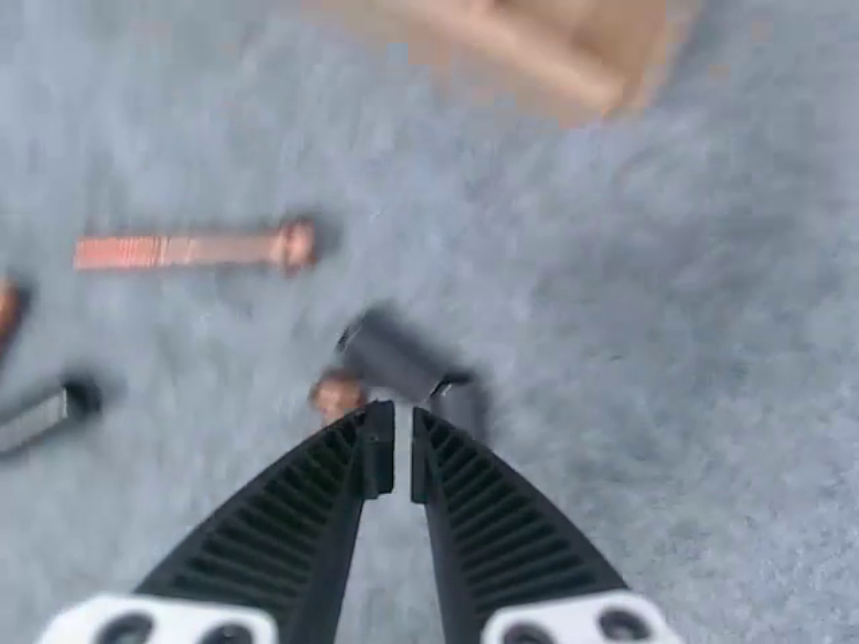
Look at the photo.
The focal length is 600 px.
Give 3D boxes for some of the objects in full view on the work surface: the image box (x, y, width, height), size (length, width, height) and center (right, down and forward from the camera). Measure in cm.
- black metallic cylinder: [338, 309, 110, 95]; [3.6, 2.2, 1.7]; [-1.4, 1.2, 21.0] cm

